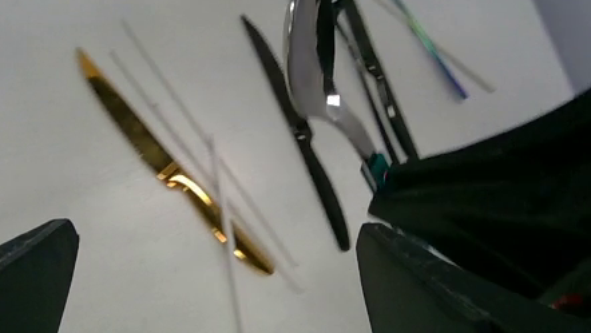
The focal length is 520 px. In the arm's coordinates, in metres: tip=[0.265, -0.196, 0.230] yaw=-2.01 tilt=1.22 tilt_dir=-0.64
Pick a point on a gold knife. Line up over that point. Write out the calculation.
Gold knife: pixel (166, 171)
Spot straight below the gripper: (70, 283)
Offset right in the image ~ 0.060 m
Offset up in the image ~ 0.081 m
Image right, in the arm's axes = (cos(yaw), sin(yaw)) = (cos(-2.01), sin(-2.01)) = (-0.425, -0.905)
Image up, in the arm's axes = (-sin(yaw), cos(yaw)) = (0.905, -0.425)
Move = offset right * image right + offset up * image up = 0.060 * (-0.425, -0.905) + 0.081 * (0.905, -0.425) = (0.048, -0.089) m
Target = tip + move = (0.265, -0.196) + (0.048, -0.089) = (0.313, -0.285) m
Length of the move = sqrt(0.048**2 + (-0.089)**2) = 0.101 m
Lined up to begin with (within 0.02 m)? 0.101 >= 0.02, so no
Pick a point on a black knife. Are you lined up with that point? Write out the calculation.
Black knife: pixel (296, 131)
Spot straight below the gripper: (70, 283)
Offset right in the image ~ 0.171 m
Offset up in the image ~ 0.131 m
Image right, in the arm's axes = (cos(yaw), sin(yaw)) = (cos(-2.01), sin(-2.01)) = (-0.425, -0.905)
Image up, in the arm's axes = (-sin(yaw), cos(yaw)) = (0.905, -0.425)
Move = offset right * image right + offset up * image up = 0.171 * (-0.425, -0.905) + 0.131 * (0.905, -0.425) = (0.046, -0.210) m
Target = tip + move = (0.265, -0.196) + (0.046, -0.210) = (0.311, -0.406) m
Length of the move = sqrt(0.046**2 + (-0.210)**2) = 0.215 m
Lined up (within 0.02 m)? 0.215 >= 0.02, so no
